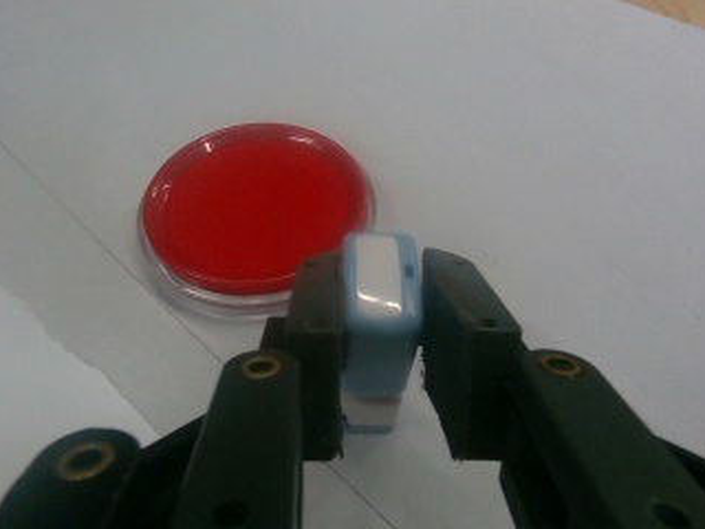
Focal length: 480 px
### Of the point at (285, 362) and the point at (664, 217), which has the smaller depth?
The point at (285, 362)

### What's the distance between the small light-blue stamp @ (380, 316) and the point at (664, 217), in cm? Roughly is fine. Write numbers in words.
Fourteen centimetres

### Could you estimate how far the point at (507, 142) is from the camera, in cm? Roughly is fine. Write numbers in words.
Twenty centimetres

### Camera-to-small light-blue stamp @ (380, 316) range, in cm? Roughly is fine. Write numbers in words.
Nine centimetres

